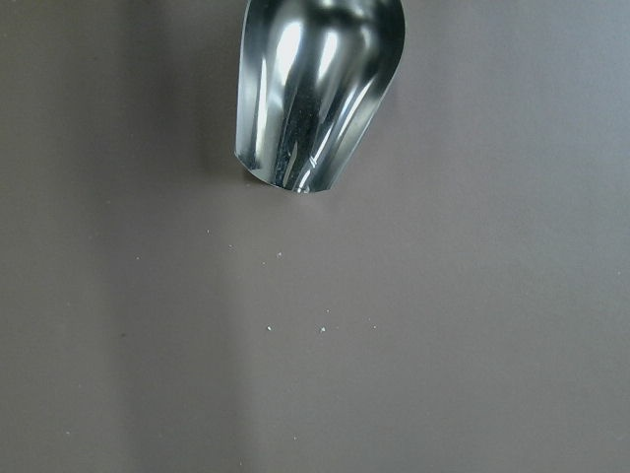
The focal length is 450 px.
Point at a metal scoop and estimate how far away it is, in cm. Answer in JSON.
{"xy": [315, 90], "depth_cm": 28.9}
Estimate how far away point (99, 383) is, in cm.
33.6
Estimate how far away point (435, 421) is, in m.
0.34
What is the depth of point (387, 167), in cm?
31.9
